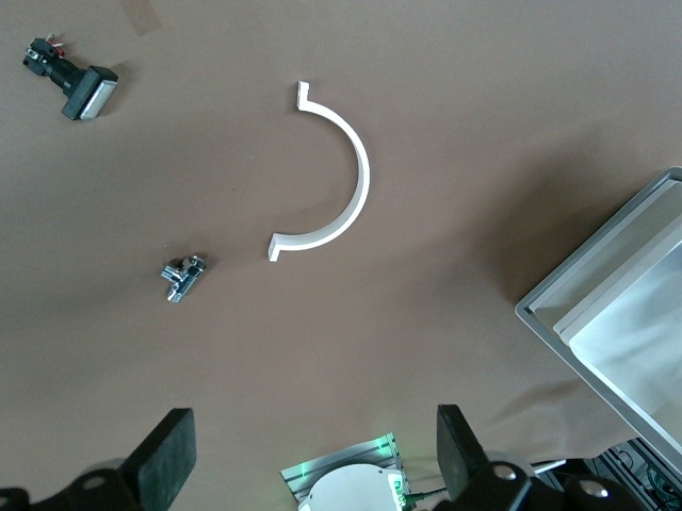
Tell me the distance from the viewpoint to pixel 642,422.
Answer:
roughly 15.9 inches
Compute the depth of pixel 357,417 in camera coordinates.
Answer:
roughly 25.1 inches
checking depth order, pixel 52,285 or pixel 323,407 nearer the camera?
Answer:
pixel 52,285
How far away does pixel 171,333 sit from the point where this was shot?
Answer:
roughly 19.8 inches
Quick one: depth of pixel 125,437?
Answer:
roughly 22.1 inches
